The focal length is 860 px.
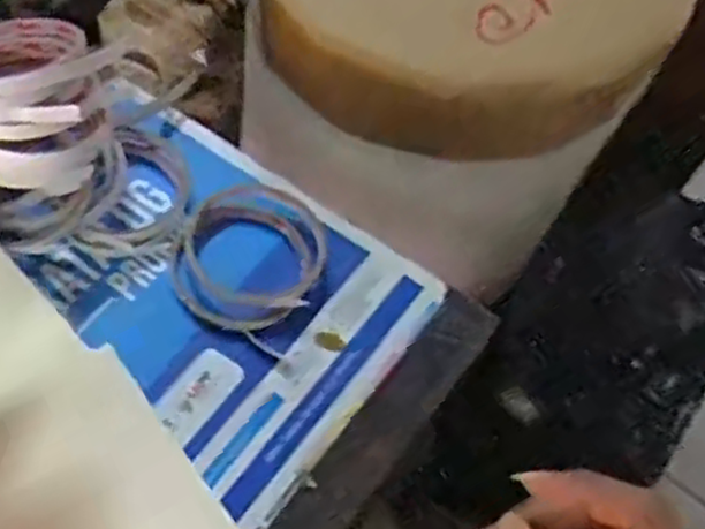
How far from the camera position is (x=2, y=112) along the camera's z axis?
1.484ft

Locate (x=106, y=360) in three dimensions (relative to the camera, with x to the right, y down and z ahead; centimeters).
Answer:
(-13.3, 5.2, 45.1)

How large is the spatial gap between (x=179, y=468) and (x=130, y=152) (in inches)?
8.47

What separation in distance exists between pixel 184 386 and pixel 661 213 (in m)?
0.568

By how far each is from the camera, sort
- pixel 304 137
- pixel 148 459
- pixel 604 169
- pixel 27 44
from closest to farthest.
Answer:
pixel 148 459 → pixel 27 44 → pixel 304 137 → pixel 604 169

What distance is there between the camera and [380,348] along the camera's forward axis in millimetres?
505

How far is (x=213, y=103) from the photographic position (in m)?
1.084

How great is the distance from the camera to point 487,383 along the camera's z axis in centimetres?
82.4

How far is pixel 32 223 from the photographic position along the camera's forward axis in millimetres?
480

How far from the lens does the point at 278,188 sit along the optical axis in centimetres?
54.0

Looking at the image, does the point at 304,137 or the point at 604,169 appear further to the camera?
the point at 604,169

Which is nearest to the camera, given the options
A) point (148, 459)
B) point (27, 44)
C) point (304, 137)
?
point (148, 459)

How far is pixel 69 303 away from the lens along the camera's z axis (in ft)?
1.582

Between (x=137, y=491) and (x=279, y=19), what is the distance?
0.324 metres

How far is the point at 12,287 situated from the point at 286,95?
258 mm

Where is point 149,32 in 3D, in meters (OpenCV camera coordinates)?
(-0.255, -0.288, 1.074)

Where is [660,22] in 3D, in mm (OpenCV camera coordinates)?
(179, -142, 569)

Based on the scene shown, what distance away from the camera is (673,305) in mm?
912

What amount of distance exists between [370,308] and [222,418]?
11.3cm

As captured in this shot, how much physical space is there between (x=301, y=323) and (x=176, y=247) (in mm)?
89

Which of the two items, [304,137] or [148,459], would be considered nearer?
[148,459]

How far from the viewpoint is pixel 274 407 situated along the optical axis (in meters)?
0.474

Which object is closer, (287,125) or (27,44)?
(27,44)
